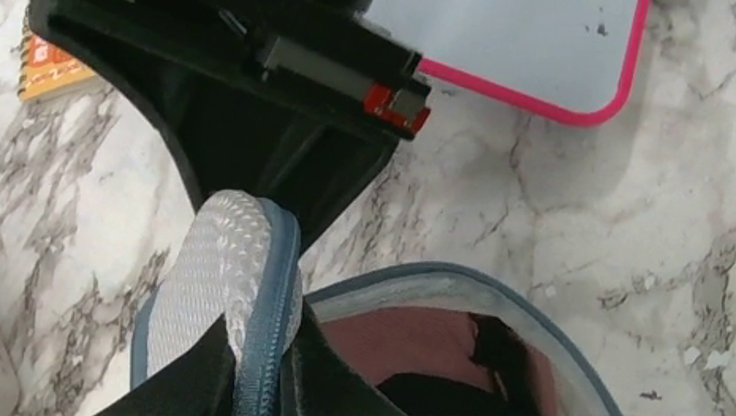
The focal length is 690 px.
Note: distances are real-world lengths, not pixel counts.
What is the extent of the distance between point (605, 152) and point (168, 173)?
27.0 centimetres

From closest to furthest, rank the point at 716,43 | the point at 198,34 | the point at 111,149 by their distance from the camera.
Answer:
the point at 198,34 < the point at 716,43 < the point at 111,149

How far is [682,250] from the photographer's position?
1.127ft

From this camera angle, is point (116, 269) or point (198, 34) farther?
point (116, 269)

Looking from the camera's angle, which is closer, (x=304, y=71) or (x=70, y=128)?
(x=304, y=71)

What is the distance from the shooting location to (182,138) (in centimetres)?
17.6

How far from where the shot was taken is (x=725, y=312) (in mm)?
328

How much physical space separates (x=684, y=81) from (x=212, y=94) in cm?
28.5

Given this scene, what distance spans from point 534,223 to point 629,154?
6.0cm

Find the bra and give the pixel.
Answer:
[405, 348]

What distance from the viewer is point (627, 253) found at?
35.0 cm

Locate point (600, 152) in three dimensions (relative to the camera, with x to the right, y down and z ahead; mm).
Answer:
(120, -29, 373)

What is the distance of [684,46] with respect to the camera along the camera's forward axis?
38.1 cm

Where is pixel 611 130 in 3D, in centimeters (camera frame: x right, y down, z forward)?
(12.7, -4.0, 37.5)

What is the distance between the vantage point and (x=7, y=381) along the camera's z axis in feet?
1.33

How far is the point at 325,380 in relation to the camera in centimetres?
9.4

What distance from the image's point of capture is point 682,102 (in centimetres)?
37.0

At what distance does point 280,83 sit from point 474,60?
0.18m
